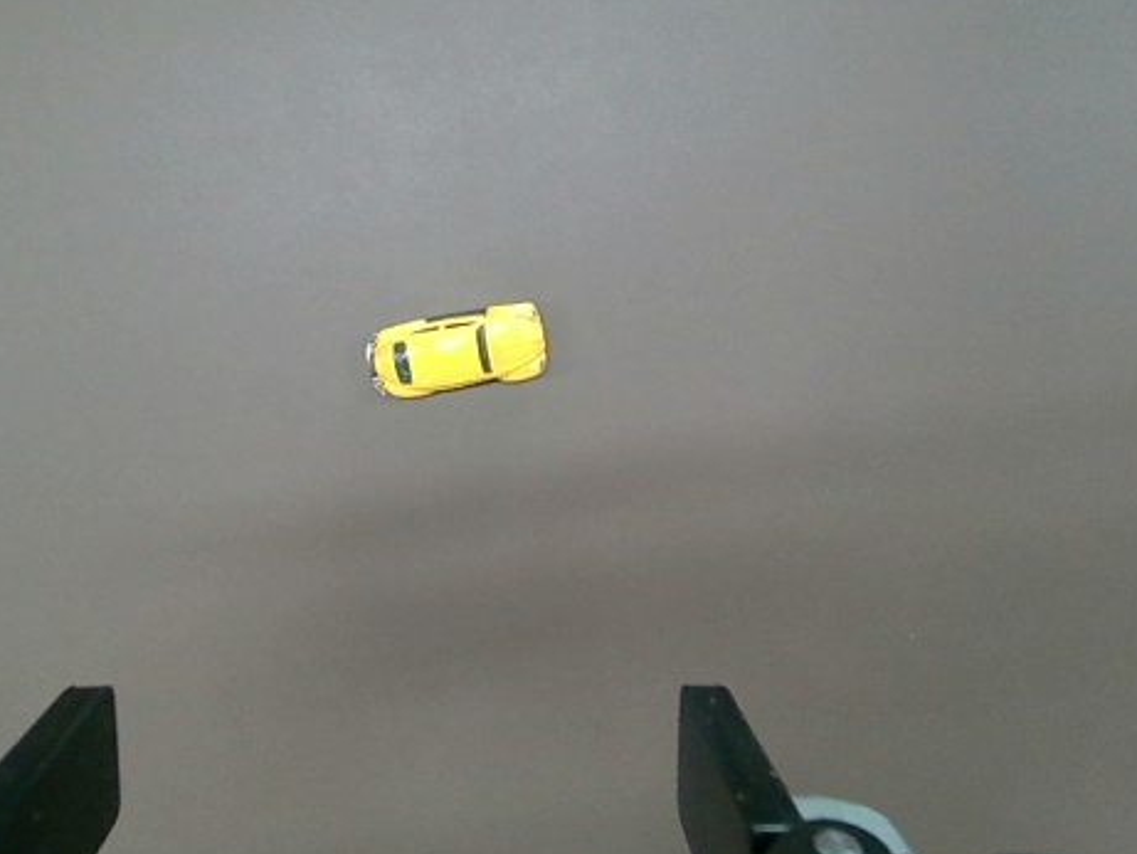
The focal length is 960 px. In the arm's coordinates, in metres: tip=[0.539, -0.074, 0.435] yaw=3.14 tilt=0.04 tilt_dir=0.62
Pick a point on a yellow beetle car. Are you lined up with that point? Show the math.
Yellow beetle car: pixel (494, 344)
Going straight down, the gripper lands at: (470, 365)
Offset right in the image ≈ 0.015 m
Offset up in the image ≈ 0.012 m
Image right, in the arm's axes = (cos(yaw), sin(yaw)) = (cos(3.14), sin(3.14)) = (-1.000, 0.002)
Image up, in the arm's axes = (-sin(yaw), cos(yaw)) = (-0.002, -1.000)
Move = offset right × image right + offset up × image up = 0.015 × (-1.000, 0.002) + 0.012 × (-0.002, -1.000) = (-0.015, -0.012) m
Goal = tip + move = (0.539, -0.074) + (-0.015, -0.012) = (0.524, -0.086) m
Length of the move = √((-0.015)² + (-0.012)²) = 0.019 m
Lined up (within 0.02 m)? 0.019 < 0.02, so yes
